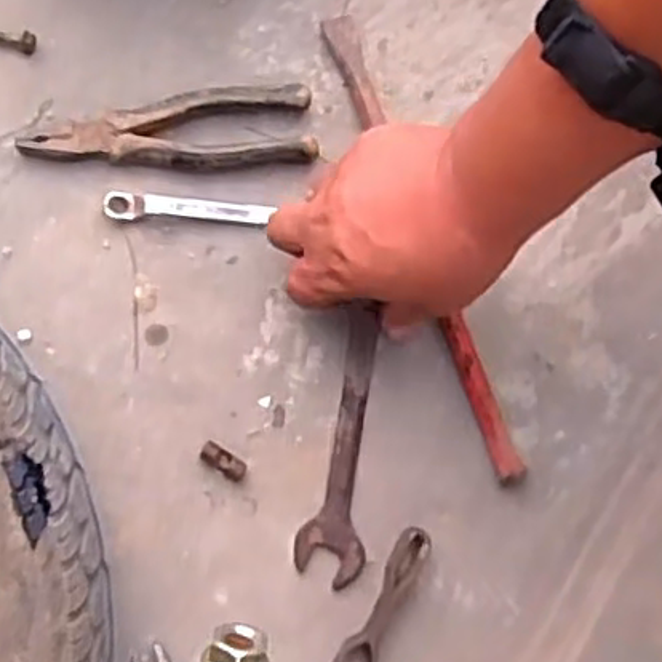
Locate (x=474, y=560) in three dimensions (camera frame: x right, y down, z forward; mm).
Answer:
(75, 121, 544)

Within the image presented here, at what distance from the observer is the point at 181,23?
580 millimetres

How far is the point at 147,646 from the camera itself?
0.52m

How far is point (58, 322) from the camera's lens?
538 millimetres

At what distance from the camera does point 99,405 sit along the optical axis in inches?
20.91

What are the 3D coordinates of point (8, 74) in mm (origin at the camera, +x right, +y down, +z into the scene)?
(-191, -151, 567)

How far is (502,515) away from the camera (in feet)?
1.80

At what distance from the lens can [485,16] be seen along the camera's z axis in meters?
0.60

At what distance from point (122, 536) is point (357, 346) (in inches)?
6.33

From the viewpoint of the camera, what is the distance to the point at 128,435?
0.53m

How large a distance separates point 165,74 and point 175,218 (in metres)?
0.09

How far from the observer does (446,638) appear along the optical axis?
0.54 m

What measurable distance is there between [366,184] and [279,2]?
0.559 ft

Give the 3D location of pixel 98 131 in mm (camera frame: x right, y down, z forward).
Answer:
(-133, -113, 551)

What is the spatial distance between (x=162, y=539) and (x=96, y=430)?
0.219 feet

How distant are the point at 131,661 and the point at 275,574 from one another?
0.279ft

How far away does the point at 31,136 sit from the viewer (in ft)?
1.82

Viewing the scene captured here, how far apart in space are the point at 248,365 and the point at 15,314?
0.13 metres
